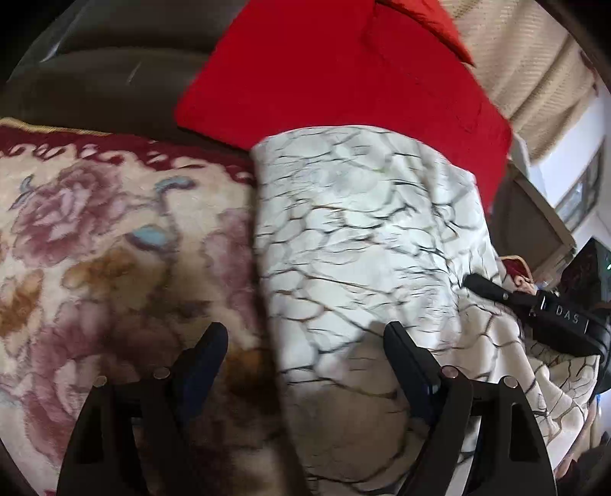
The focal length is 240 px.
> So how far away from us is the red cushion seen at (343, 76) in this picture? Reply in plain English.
Somewhere near 0.31 metres.
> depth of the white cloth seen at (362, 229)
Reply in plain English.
I'd estimate 0.15 metres.
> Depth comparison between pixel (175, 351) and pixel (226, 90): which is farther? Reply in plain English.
Pixel (226, 90) sits farther back.
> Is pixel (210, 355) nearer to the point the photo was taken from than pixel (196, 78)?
Yep
